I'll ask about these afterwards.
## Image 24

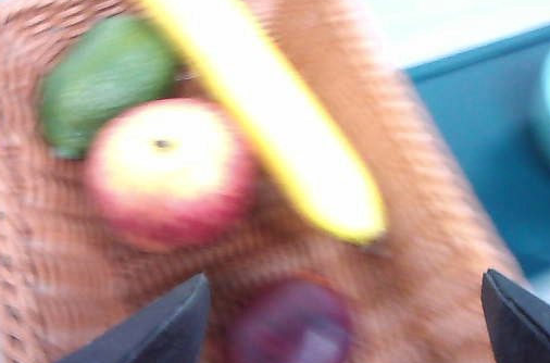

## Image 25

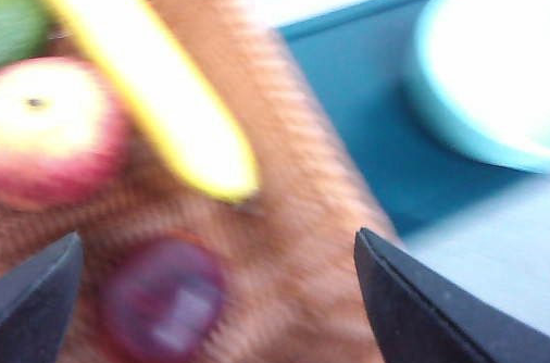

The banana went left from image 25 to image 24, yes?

no

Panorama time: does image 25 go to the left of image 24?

no

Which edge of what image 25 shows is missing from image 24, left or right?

right

